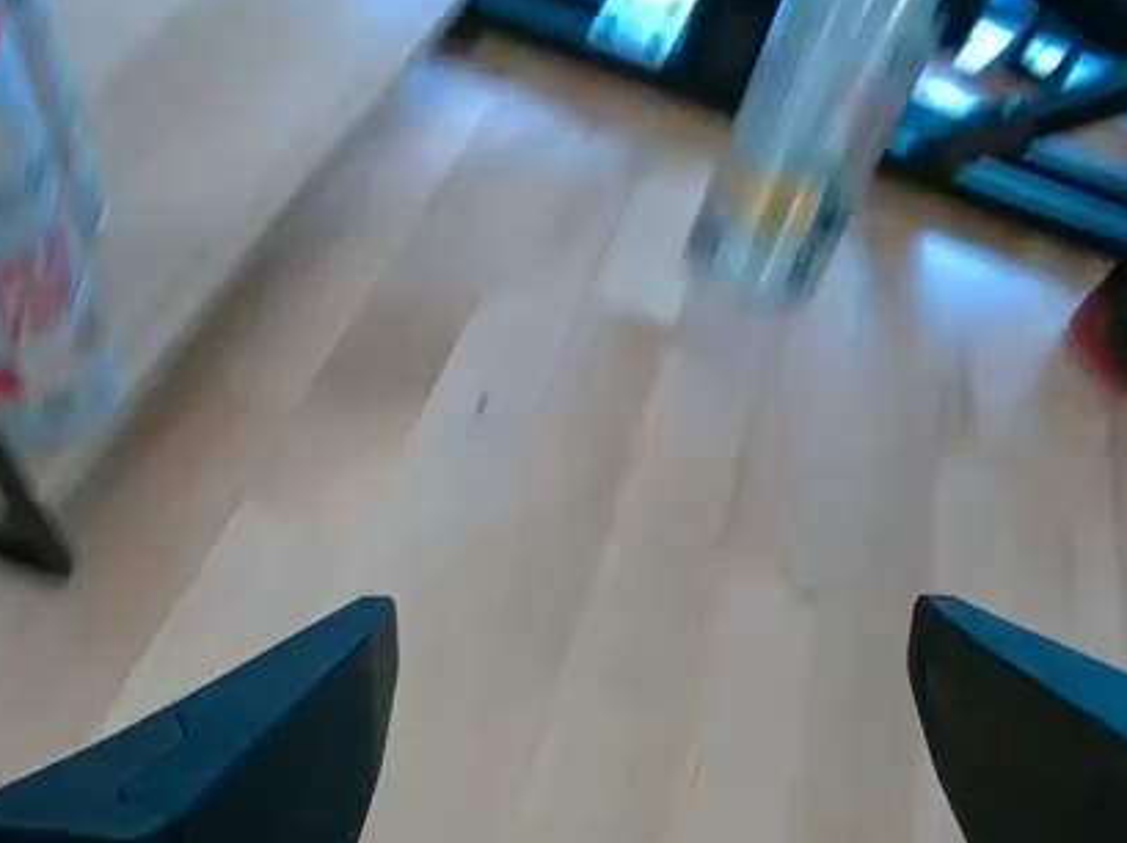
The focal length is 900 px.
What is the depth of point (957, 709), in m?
0.09
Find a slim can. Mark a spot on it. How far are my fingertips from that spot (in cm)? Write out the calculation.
Where the fingertips would meet: at (644, 634), depth ≈ 11.0 cm
Slim can: at (850, 42), depth ≈ 30.7 cm
Ahead = object depth - fingertip depth = 30.7 - 11.0 = 19.7 cm
Right of the fingertips ≈ 9.0 cm
Down from the fingertips ≈ -17.0 cm
Distance = √(ahead² + right² + down²) = √(19.7² + 9.0² + (-17.0)²) = 27.5 cm
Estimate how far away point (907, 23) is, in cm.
30.9
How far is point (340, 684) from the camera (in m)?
0.09
